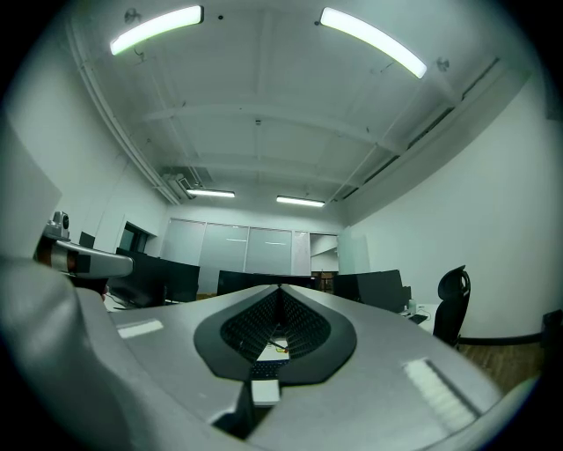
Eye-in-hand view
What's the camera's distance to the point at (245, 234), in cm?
331.4 centimetres.
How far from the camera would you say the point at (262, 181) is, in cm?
366.6 centimetres.
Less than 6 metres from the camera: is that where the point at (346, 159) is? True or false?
True.
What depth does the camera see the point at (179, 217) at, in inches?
124.0 inches.
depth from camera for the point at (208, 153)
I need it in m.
2.643 metres.
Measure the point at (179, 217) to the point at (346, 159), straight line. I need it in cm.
453.0 centimetres.
